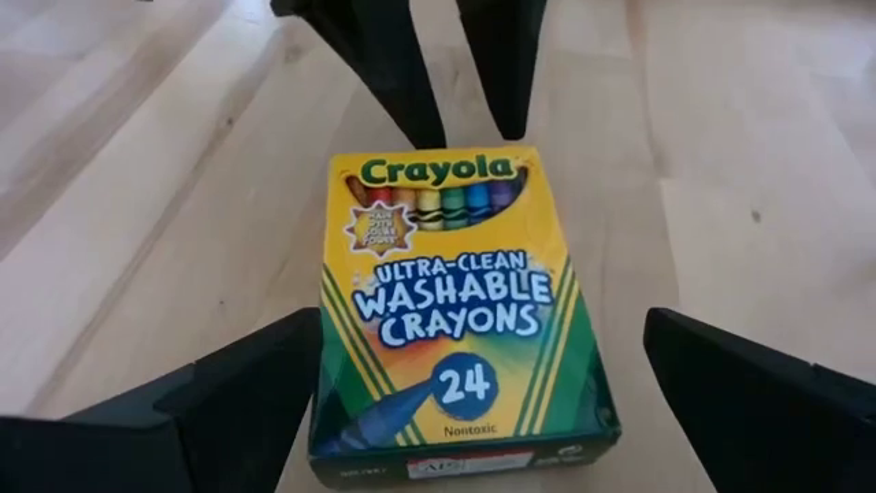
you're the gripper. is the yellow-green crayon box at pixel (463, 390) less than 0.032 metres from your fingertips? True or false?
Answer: True
